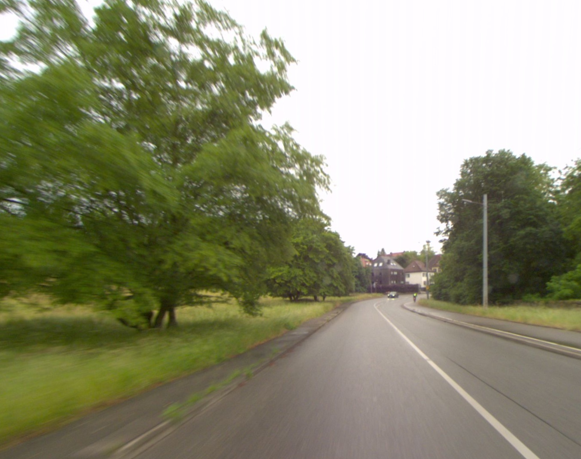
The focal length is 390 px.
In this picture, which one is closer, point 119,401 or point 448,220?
point 119,401

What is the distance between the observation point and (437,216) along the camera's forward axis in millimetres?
37463

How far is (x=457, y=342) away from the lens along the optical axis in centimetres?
1308

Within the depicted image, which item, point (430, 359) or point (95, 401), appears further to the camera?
point (430, 359)

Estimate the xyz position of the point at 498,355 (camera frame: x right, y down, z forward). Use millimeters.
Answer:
(5862, 3435, 9809)

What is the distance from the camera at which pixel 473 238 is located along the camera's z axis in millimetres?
34468

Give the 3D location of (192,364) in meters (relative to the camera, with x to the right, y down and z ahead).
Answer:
(-2.04, 2.89, 8.57)

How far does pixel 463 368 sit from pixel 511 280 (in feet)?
118

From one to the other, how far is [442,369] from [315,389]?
3.23 m

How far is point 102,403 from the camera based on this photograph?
19.5ft

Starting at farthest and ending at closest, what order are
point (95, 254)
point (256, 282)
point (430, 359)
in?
point (256, 282), point (95, 254), point (430, 359)

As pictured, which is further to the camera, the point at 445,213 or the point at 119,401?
the point at 445,213

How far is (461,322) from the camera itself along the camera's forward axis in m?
21.3

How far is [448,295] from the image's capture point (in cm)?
5656

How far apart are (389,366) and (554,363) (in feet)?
13.4

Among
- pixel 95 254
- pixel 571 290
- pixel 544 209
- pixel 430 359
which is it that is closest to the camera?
pixel 430 359

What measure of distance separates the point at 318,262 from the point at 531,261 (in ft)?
74.0

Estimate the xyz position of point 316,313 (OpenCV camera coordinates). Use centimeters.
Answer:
(206, 623, 2897)

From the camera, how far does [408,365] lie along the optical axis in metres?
8.98

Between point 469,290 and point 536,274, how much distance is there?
394 inches

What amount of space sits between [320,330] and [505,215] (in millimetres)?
24792

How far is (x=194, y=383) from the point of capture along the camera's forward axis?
26.2 ft

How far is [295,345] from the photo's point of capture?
13259mm
